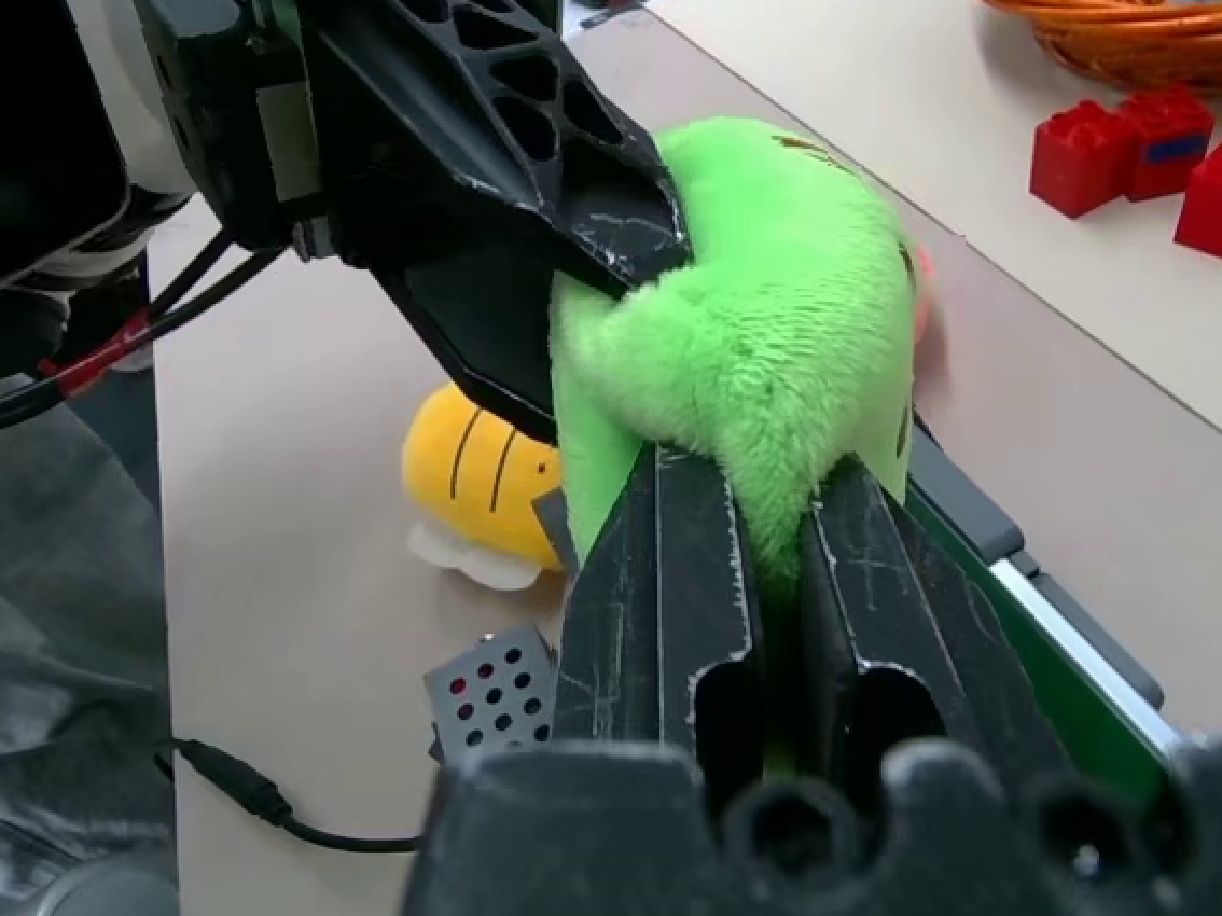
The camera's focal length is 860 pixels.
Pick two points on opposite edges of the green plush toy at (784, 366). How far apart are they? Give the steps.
Actual span ≈ 4.0 cm
Edges: (552, 351), (911, 375)
Span in pixels = √((911 − 552)² + (375 − 351)²) = 360 px
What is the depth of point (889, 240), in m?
0.098
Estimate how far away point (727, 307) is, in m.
0.086
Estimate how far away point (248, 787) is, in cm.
27.6
